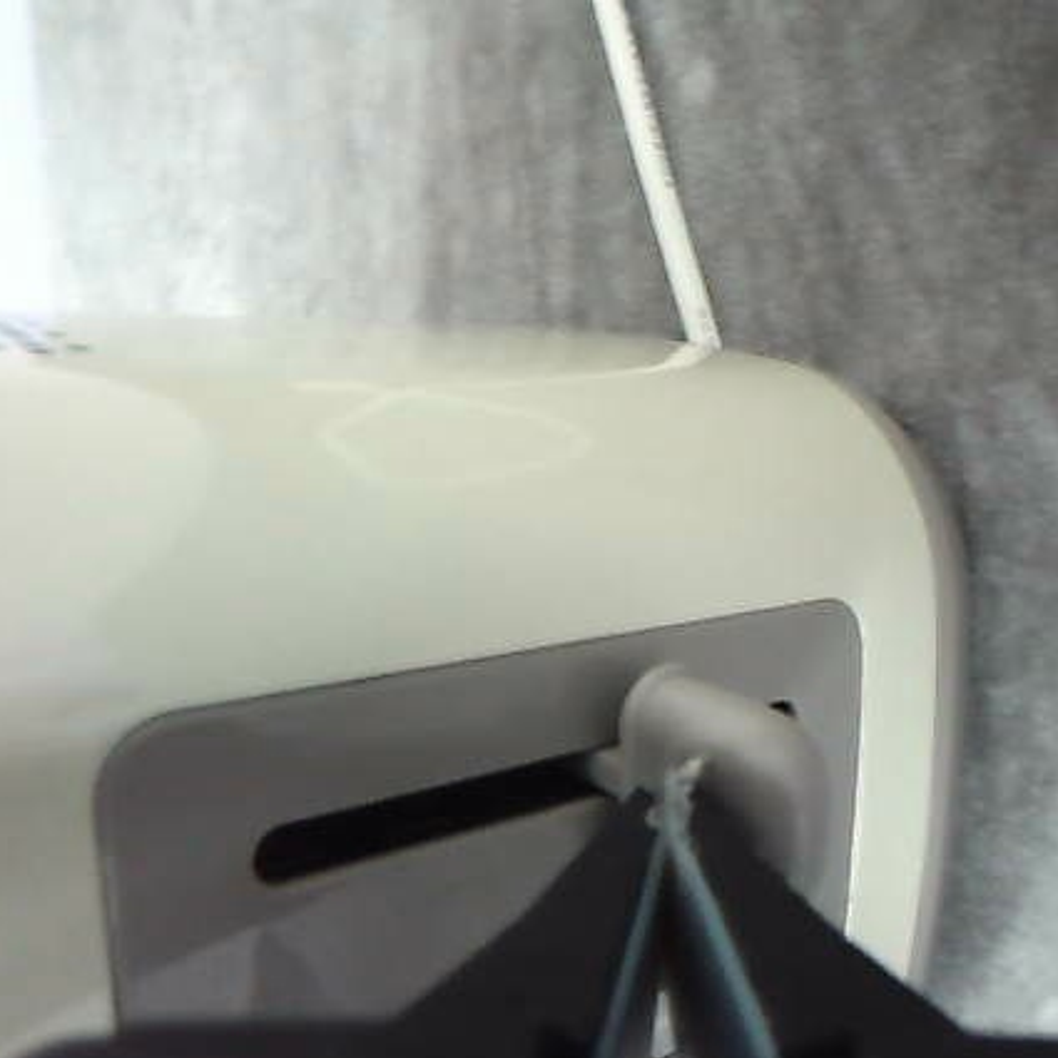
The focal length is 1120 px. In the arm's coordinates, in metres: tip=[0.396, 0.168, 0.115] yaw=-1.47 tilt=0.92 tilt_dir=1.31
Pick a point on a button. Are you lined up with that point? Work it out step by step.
Button: pixel (713, 735)
Spot straight below the gripper: (811, 833)
Gap right in the picture ~ -0.008 m
Gap up in the picture ~ 0.012 m
Picture right, in the arm's axes = (cos(yaw), sin(yaw)) = (cos(-1.47), sin(-1.47)) = (0.101, -0.995)
Picture up, in the arm's axes = (-sin(yaw), cos(yaw)) = (0.995, 0.101)
Move = gap right * picture right + gap up * picture up = -0.008 * (0.101, -0.995) + 0.012 * (0.995, 0.101) = (0.011, 0.009) m
Target = tip + move = (0.396, 0.168) + (0.011, 0.009) = (0.407, 0.177) m
Length of the move = sqrt(0.011**2 + 0.009**2) = 0.014 m
Lined up (within 0.02 m)? 0.014 < 0.02, so yes
